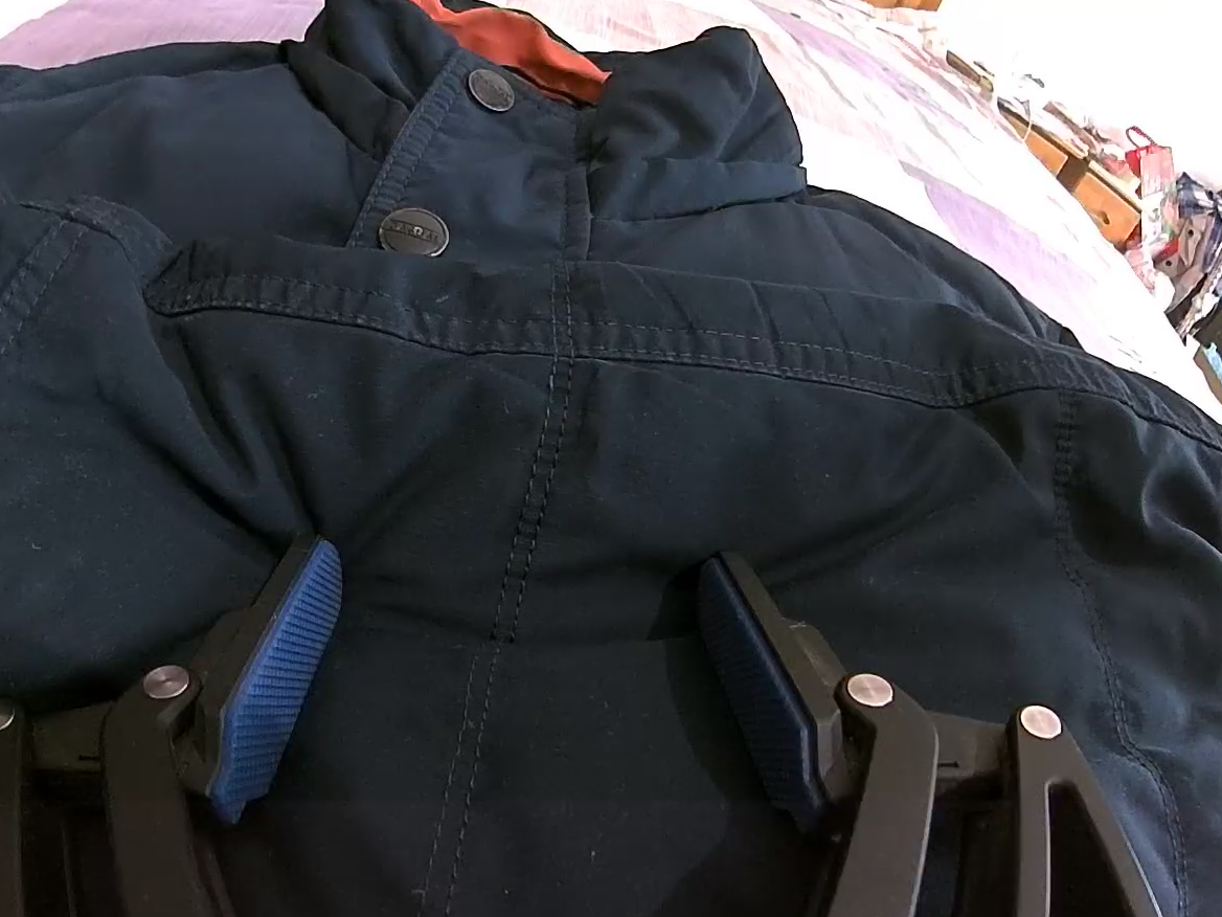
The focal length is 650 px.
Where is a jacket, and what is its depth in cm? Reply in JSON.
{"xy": [46, 345], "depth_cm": 9.7}
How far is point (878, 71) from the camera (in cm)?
68.2
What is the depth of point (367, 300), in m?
0.116
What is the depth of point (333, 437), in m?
0.110
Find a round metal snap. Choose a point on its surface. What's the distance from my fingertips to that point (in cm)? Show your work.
Where the fingertips would meet: at (534, 573), depth ≈ 12.9 cm
Round metal snap: at (412, 227), depth ≈ 15.2 cm
Ahead = object depth - fingertip depth = 15.2 - 12.9 = 2.3 cm
Right of the fingertips ≈ -2.9 cm
Down from the fingertips ≈ -7.7 cm
Total distance = √(ahead² + right² + down²) = √(2.3² + (-2.9)² + (-7.7)²) = 8.5 cm
